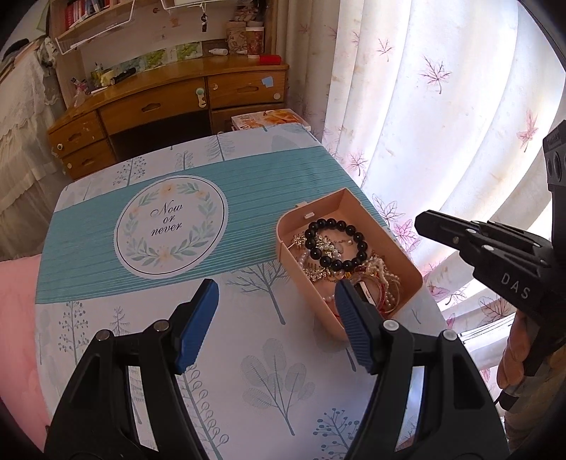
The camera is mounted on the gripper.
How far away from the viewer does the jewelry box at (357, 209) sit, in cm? 29.6
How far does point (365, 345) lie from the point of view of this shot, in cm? 6.9
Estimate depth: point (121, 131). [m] 0.726
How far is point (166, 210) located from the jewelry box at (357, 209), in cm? 30.2
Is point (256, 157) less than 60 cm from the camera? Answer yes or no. Yes
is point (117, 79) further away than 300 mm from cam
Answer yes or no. Yes
